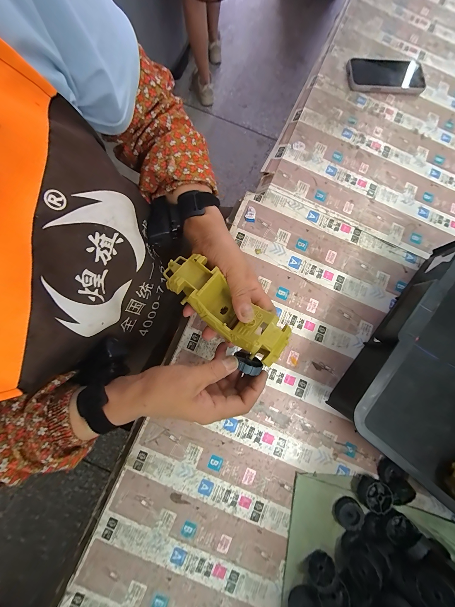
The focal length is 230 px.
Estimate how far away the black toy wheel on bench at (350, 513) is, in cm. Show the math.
Opposite edges: (348, 496), (348, 530)
True size parallel to the image plane ≈ 5.1 cm
Size in the image = 530 − 496 = 34 px
Depth = focal length × true size / size in the image = 230 × 5.1 / 34 = 34.5 cm
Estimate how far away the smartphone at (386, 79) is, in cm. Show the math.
Opposite edges: (347, 75), (424, 78)
True size parallel to the image plane ≈ 16.4 cm
Size in the image = √((424 − 347)² + (78 − 75)²) = 77 px
Depth = focal length × true size / size in the image = 230 × 16.4 / 77 = 49.0 cm
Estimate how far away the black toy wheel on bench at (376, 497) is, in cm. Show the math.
Opposite edges: (356, 487), (392, 503)
True size parallel to the image plane ≈ 5.9 cm
Size in the image = √((392 − 356)² + (503 − 487)²) = 39 px
Depth = focal length × true size / size in the image = 230 × 5.9 / 39 = 34.8 cm
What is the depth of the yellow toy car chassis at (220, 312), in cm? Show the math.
Opposite edges: (169, 261), (281, 353)
True size parallel to the image plane ≈ 17.7 cm
Size in the image = √((281 − 169)² + (353 − 261)²) = 145 px
Depth = focal length × true size / size in the image = 230 × 17.7 / 145 = 28.1 cm
